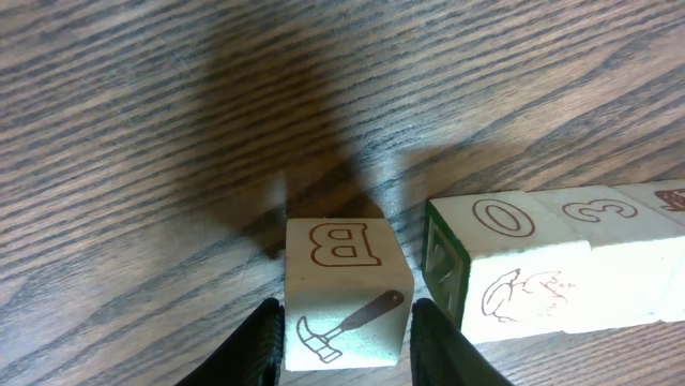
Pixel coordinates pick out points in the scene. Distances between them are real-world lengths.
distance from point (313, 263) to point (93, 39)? 70 millimeters
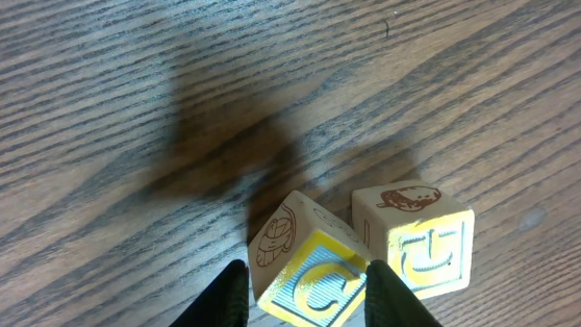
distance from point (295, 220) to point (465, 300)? 104 millimeters
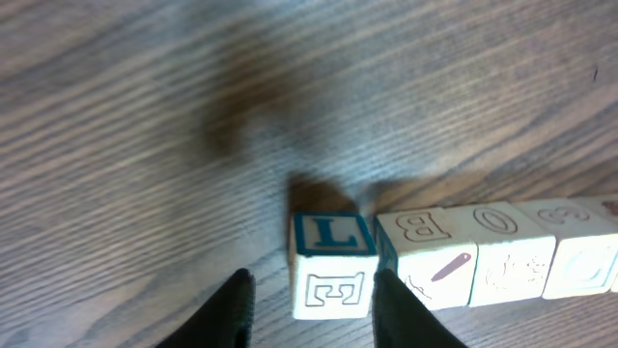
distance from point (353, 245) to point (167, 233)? 78 millimeters
